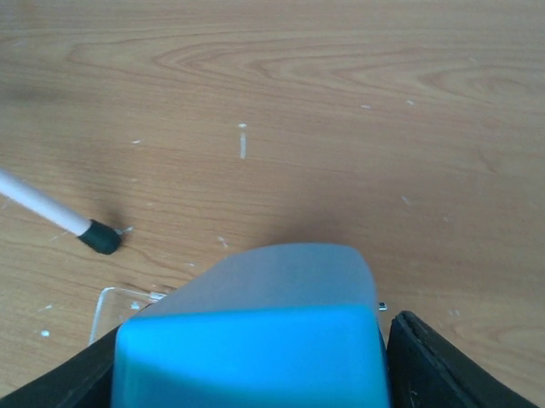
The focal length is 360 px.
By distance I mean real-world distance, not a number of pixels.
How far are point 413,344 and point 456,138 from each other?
0.24 m

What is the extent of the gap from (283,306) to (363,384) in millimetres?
20

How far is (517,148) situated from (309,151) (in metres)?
0.16

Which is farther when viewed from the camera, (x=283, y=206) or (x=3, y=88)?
(x=3, y=88)

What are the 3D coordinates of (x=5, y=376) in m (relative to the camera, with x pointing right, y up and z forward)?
(-0.184, -0.119, 0.249)

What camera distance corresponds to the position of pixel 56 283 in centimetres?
26.9

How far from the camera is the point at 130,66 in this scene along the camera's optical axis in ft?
1.10

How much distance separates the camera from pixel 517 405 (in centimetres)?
5.8

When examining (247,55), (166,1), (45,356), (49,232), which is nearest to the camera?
(45,356)

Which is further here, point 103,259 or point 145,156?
point 145,156

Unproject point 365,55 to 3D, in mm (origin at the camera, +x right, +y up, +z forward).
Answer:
(81, 130, 309)

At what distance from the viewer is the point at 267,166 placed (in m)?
0.28

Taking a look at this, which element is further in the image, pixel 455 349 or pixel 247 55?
pixel 247 55

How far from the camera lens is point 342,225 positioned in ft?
0.85

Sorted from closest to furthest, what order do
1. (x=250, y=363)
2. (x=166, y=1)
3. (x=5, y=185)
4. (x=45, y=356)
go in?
(x=250, y=363), (x=5, y=185), (x=45, y=356), (x=166, y=1)

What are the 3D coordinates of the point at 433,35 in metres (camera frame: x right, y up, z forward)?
(0.141, 0.148, 0.308)

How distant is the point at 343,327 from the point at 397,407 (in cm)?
3.4

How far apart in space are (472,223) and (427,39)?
168 mm

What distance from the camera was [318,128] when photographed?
289 millimetres

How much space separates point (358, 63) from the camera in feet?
1.01

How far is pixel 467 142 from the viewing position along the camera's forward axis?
0.27 metres

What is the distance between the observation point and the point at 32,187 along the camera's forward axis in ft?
0.76

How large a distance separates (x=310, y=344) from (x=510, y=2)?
381 mm
